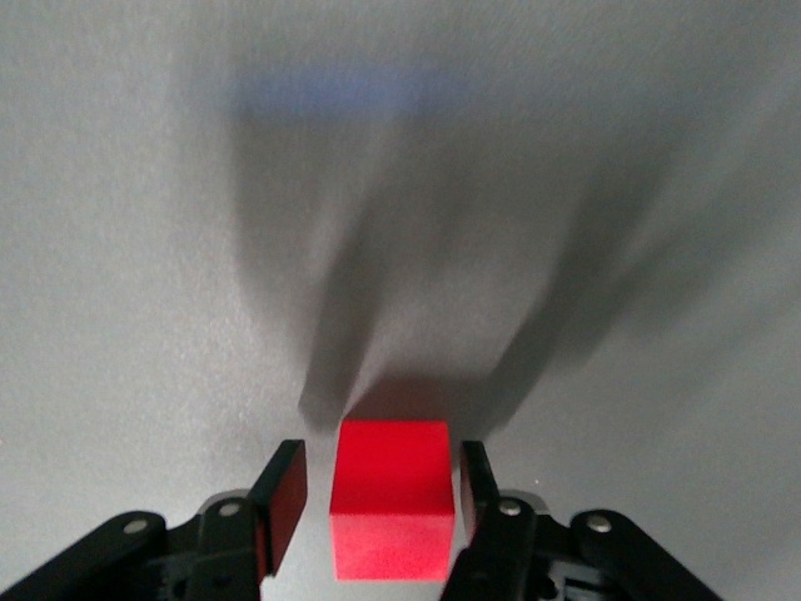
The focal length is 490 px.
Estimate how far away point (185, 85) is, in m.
0.104
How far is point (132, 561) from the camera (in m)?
0.100
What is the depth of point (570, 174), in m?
0.115
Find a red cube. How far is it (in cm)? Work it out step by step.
Location: (393, 491)
Endpoints: (332, 500), (452, 500)
Size in the image = 452 − 332 = 120 px
Actual size ≈ 3.2 cm
Depth = focal length × actual size ÷ size in the image = 490 × 3.2 ÷ 120 = 13.1 cm
